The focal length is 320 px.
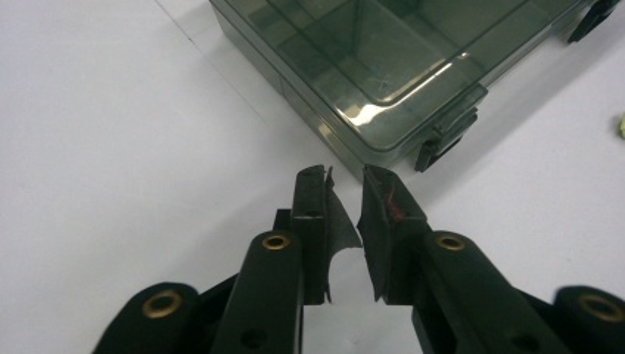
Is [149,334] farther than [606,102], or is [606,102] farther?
[606,102]

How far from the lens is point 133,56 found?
184 millimetres

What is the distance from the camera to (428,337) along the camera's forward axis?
0.07m

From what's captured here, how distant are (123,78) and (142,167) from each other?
5.7 centimetres

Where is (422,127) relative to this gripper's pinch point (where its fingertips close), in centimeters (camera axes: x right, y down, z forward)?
(3.0, -2.5, 0.2)

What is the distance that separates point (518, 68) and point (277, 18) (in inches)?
5.26

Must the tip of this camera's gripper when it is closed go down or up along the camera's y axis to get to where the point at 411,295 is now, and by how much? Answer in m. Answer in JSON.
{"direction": "down", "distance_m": 0.021}

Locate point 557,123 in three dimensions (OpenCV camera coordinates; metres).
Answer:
(0.126, -0.028, 0.163)

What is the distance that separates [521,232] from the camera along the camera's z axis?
14.7 centimetres

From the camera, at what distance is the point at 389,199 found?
0.08 meters

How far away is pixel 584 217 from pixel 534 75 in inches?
3.07

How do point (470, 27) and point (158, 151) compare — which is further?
point (158, 151)

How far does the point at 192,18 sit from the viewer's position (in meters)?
0.19

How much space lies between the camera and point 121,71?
18.1 cm

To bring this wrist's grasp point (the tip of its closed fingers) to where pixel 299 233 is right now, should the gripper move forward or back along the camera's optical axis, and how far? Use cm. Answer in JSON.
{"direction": "back", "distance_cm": 3.7}

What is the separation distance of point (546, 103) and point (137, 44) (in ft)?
0.75

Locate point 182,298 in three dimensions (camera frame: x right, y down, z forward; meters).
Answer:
(-0.024, 0.023, 0.059)

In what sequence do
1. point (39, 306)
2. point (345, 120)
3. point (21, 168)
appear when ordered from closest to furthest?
point (345, 120)
point (39, 306)
point (21, 168)

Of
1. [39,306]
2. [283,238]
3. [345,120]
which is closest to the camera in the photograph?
[283,238]

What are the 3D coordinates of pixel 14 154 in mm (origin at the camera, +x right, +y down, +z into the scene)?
(-157, -12, 167)

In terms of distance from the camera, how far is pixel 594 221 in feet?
0.48

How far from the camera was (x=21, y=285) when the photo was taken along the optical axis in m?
0.15

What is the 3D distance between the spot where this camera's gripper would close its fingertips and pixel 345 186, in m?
0.04

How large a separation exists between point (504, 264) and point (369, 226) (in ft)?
0.29

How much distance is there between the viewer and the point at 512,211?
15.1 cm

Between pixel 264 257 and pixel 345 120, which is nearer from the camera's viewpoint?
pixel 264 257

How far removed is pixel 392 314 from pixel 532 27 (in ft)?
0.43
